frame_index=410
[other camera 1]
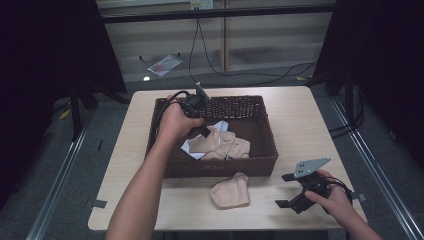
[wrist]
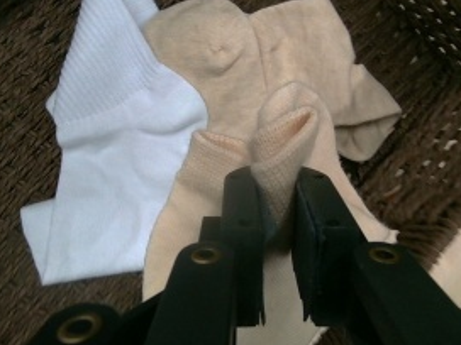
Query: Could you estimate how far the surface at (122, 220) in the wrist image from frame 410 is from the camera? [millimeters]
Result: about 219 mm
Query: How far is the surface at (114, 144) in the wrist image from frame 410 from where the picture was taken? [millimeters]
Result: about 222 mm
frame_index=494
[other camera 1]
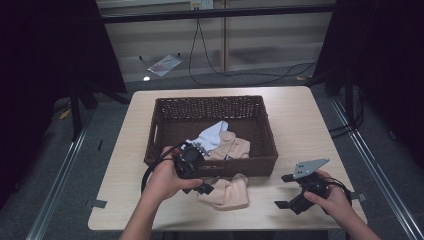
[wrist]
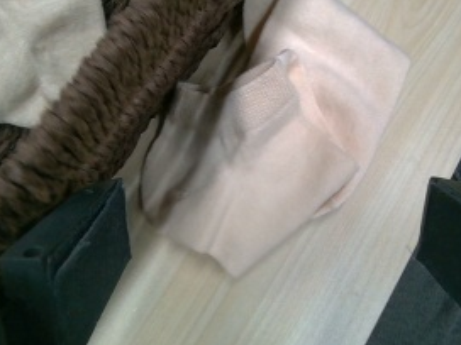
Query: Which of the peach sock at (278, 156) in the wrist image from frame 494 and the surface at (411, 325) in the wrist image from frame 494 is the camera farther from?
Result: the surface at (411, 325) in the wrist image from frame 494
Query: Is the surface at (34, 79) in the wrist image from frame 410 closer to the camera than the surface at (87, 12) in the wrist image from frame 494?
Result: nope
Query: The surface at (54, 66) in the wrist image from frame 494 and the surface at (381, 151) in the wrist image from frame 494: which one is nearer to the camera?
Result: the surface at (54, 66) in the wrist image from frame 494
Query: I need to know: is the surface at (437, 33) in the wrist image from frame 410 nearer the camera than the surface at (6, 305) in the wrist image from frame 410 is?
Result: nope
